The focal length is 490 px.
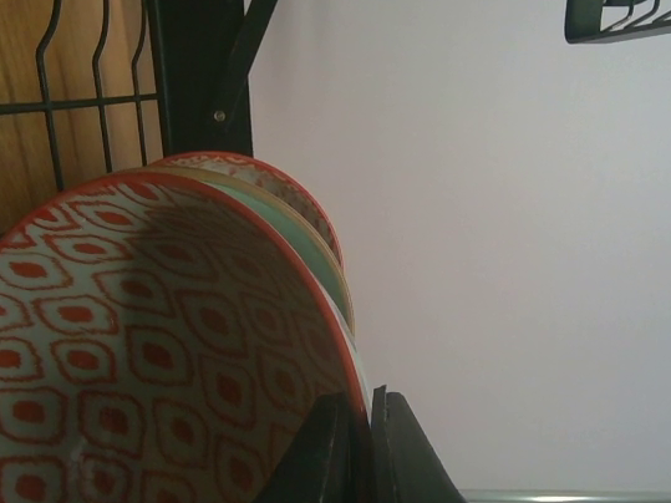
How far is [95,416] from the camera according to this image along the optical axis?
14.6 cm

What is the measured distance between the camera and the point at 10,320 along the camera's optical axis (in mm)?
132

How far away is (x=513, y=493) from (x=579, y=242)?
16.03 inches

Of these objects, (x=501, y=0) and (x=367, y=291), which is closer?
(x=501, y=0)

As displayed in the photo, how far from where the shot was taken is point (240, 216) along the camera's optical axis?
0.11 meters

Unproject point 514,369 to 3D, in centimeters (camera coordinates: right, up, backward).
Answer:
(22.5, -14.8, -60.6)

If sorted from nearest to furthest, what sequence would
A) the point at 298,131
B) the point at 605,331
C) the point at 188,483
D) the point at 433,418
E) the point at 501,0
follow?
the point at 188,483 < the point at 501,0 < the point at 298,131 < the point at 605,331 < the point at 433,418

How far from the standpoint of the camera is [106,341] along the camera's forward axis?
0.14 meters

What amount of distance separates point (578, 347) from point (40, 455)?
1.930ft

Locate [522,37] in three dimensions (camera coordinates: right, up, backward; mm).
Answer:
(172, 197, -440)

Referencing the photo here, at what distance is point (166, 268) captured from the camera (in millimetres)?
138

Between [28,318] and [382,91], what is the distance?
0.40 m

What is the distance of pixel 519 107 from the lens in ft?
1.53

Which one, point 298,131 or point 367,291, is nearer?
point 298,131

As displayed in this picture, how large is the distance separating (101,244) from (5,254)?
22 millimetres

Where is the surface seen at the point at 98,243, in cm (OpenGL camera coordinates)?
(-6.2, 0.2, -13.0)

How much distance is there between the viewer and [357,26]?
1.473 feet

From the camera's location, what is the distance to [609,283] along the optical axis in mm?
541

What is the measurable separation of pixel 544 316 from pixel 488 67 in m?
0.29

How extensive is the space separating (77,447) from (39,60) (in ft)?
0.48

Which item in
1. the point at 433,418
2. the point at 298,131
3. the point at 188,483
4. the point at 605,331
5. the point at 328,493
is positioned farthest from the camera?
the point at 433,418

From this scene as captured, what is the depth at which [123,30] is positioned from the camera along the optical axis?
0.25 m

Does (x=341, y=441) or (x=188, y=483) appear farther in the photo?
(x=188, y=483)
